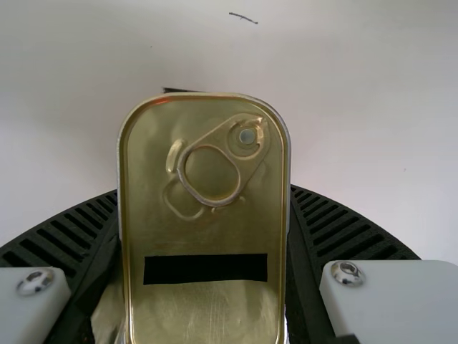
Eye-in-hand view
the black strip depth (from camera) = 4 in.
